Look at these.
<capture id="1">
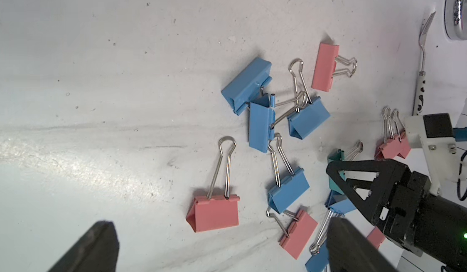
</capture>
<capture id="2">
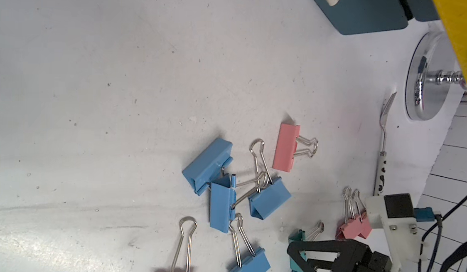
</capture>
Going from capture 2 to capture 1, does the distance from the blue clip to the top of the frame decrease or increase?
decrease
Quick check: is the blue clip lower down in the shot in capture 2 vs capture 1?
yes
